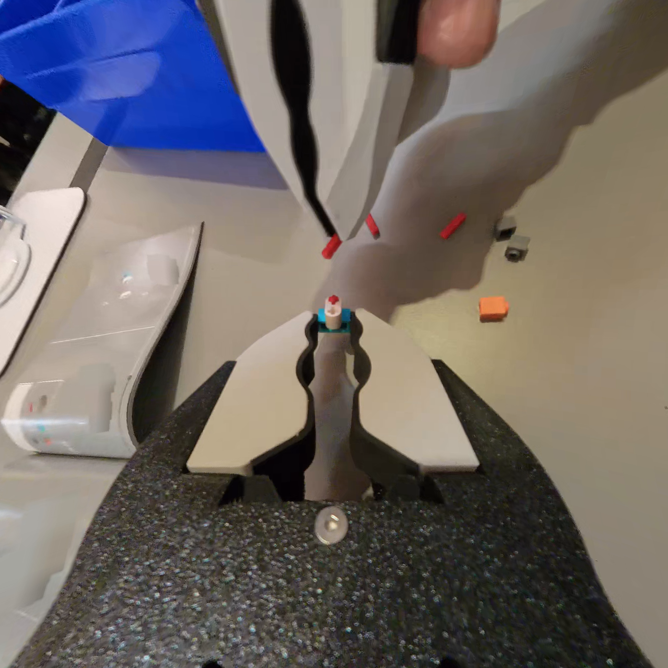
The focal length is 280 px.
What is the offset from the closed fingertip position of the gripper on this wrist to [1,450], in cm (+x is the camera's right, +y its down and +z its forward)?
(-28.2, 10.8, 9.4)

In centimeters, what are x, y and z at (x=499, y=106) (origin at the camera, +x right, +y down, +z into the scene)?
(9.5, -13.1, 16.1)

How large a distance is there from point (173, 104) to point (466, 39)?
0.225 meters

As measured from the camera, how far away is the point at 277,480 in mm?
71

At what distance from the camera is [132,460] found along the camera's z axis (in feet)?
0.210

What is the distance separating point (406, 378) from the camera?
8.7cm

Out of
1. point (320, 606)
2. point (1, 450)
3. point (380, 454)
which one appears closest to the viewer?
point (320, 606)

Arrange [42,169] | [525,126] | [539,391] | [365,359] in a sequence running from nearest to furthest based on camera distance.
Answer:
1. [365,359]
2. [539,391]
3. [525,126]
4. [42,169]

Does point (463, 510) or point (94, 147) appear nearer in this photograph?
point (463, 510)

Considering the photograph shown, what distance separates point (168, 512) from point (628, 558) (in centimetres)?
14.6

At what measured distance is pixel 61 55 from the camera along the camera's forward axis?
0.194 metres

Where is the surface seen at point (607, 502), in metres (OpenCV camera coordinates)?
(0.099, 0.061, 0.102)

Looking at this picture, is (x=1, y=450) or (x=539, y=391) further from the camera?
(x=1, y=450)

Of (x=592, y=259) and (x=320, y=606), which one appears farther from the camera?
(x=592, y=259)

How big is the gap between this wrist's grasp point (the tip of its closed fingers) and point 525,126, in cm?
14.7

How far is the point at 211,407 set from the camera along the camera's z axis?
0.078 metres

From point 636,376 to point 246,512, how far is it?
5.75 inches

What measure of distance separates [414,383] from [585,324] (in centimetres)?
9.1

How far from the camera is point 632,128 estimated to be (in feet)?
0.435

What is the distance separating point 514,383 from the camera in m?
0.122

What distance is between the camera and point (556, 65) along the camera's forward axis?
0.155m

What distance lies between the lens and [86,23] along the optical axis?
15.8cm

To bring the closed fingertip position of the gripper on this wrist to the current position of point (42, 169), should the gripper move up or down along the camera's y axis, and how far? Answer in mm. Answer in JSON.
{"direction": "up", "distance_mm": 211}

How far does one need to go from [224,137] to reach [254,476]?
0.257m

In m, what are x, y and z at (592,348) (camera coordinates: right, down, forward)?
(0.107, 0.006, 0.116)

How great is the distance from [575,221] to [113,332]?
28.6 cm

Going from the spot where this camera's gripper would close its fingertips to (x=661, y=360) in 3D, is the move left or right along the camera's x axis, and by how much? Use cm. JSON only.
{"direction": "right", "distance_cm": 12.6}
